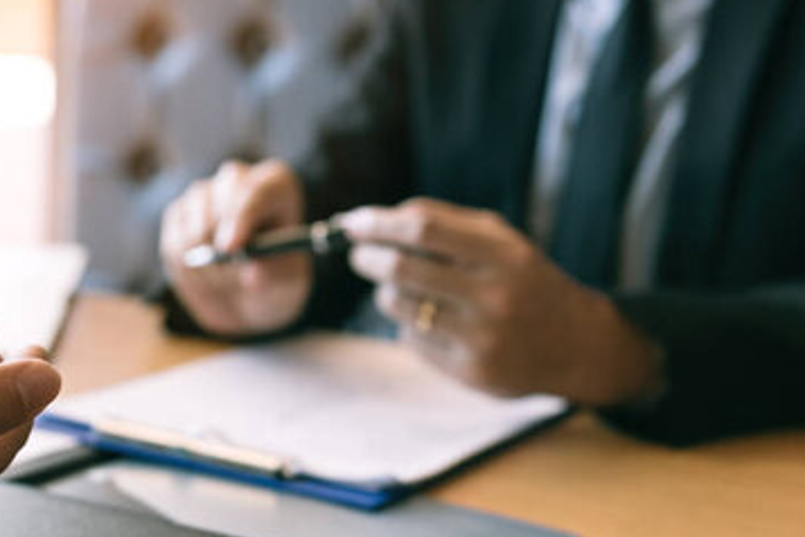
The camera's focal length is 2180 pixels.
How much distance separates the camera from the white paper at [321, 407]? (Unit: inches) 47.6 in
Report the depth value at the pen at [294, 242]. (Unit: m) 1.278 m
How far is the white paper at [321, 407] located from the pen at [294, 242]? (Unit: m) 0.116 m
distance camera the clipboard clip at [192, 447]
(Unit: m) 1.090 m
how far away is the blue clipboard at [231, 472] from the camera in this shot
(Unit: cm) 108.6 cm
